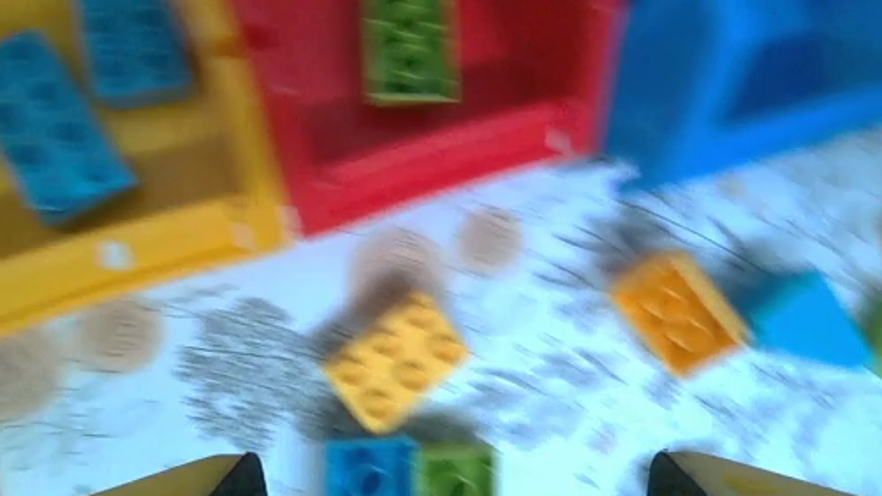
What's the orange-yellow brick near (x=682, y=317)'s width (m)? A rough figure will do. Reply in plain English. A gripper closing on the orange-yellow brick near (x=682, y=317) needs an opening of about 0.05 m.
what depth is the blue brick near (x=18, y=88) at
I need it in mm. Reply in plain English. The range from the camera to the blue brick near (x=18, y=88) is 231 mm.
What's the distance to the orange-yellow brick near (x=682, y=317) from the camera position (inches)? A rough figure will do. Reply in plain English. From where the picture was taken, the orange-yellow brick near (x=682, y=317) is about 11 in away.
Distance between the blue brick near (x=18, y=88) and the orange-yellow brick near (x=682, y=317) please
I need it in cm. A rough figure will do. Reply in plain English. The distance from the blue brick near (x=18, y=88) to the orange-yellow brick near (x=682, y=317) is 26 cm.
